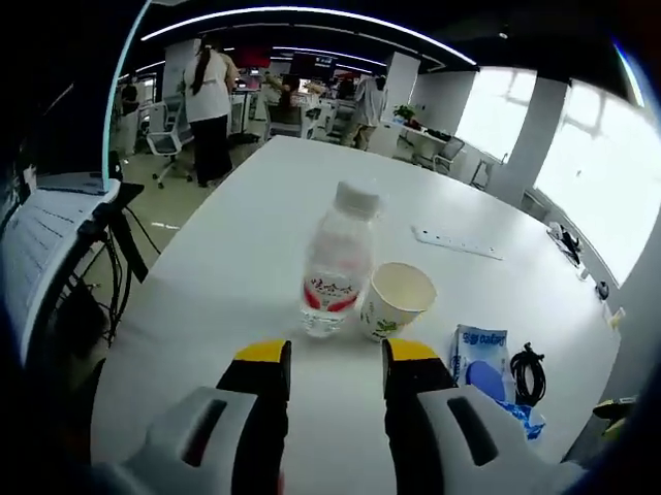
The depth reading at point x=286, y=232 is 36.0 cm.
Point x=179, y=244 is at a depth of 28.0 cm.
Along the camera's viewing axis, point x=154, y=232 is 118.8 cm out.
